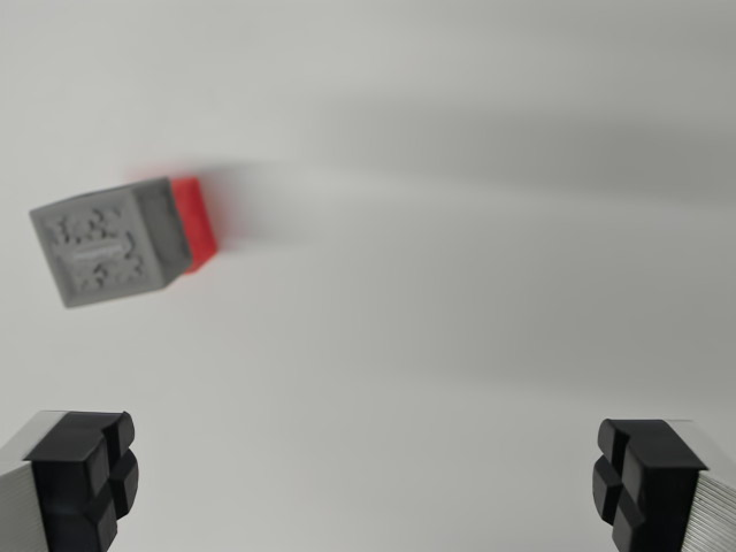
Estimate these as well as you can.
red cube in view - Y.
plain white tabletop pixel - (460,321)
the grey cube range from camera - 29.8 cm.
